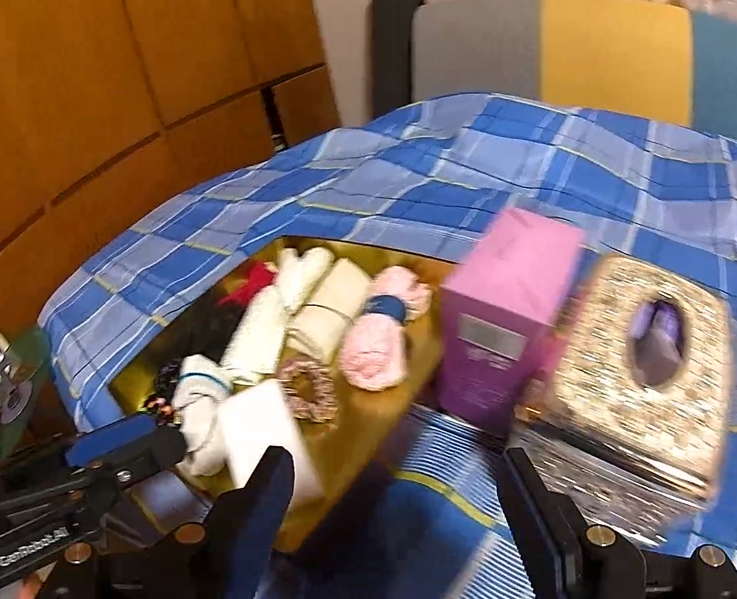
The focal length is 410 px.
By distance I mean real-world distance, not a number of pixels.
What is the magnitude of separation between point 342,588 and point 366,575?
1.9 centimetres

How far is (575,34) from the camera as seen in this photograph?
747mm

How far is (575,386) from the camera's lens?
181 mm

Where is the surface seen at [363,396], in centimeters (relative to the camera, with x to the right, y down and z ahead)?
(-0.4, 8.0, 33.3)

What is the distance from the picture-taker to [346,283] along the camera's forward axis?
40.1 centimetres

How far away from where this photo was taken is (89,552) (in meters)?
0.059

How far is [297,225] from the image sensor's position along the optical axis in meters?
0.613

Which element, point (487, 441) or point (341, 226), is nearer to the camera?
point (487, 441)

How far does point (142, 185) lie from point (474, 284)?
1.073m

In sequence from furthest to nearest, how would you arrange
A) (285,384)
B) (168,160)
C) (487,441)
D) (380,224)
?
1. (168,160)
2. (380,224)
3. (285,384)
4. (487,441)

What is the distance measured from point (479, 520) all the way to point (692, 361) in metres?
0.165

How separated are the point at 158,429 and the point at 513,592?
0.718 feet

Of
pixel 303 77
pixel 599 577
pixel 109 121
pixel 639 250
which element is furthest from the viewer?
pixel 303 77

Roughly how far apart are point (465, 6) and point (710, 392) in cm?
113.3

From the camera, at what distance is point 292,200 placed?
0.674m

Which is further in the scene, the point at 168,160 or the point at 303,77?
the point at 303,77

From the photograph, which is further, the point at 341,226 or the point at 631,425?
the point at 341,226

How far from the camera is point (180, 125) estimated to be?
1.030 metres

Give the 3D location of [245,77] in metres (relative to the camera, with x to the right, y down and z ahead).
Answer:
(-0.411, -0.742, 1.166)

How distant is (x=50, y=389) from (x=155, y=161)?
668 mm

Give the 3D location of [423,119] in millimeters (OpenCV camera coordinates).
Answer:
(119, -418, 871)

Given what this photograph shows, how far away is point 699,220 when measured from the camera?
47.2 cm

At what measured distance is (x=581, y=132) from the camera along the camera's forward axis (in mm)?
654
